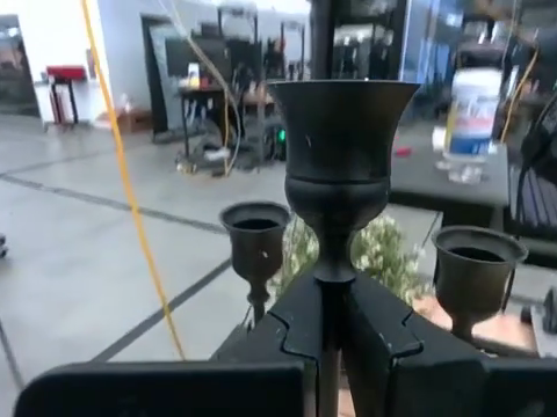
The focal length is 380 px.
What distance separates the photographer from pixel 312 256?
0.407 meters

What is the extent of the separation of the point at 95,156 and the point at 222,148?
1760 mm

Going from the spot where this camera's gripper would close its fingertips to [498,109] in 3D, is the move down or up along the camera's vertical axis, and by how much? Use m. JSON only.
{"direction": "up", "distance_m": 0.253}

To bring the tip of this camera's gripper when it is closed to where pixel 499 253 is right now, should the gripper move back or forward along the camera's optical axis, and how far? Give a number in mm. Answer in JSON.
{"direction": "forward", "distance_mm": 25}

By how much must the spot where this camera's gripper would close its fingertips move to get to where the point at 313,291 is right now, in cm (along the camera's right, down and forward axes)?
(-0.5, -0.1, -2.3)

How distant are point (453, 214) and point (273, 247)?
26.92 inches

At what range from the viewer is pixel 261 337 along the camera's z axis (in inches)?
2.55

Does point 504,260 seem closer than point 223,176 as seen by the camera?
Yes

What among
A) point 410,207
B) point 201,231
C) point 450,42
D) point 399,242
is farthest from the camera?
point 201,231

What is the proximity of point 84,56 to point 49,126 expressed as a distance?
1266 millimetres

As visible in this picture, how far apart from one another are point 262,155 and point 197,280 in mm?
2534

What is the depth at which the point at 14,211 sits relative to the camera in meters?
3.299

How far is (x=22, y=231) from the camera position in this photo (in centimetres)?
291.7

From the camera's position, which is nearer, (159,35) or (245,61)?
(245,61)

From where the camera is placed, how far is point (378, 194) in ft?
0.289

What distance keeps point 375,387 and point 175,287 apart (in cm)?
226.0

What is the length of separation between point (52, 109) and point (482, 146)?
655.4 centimetres

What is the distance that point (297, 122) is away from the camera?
0.085 meters

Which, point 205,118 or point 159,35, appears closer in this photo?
point 205,118

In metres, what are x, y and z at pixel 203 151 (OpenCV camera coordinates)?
(-0.936, -0.720, 4.758)

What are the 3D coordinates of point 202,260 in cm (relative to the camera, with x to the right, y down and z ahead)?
(-50.4, 34.4, 251.2)

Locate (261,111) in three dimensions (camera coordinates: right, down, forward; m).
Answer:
(-0.202, -1.178, 4.597)

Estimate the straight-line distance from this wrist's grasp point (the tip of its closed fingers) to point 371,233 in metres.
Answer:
0.299

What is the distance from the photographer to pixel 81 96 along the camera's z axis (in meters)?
5.968

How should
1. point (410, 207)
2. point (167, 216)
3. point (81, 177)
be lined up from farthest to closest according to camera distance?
point (81, 177), point (167, 216), point (410, 207)

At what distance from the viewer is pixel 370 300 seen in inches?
3.13

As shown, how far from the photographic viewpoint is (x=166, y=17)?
5.324m
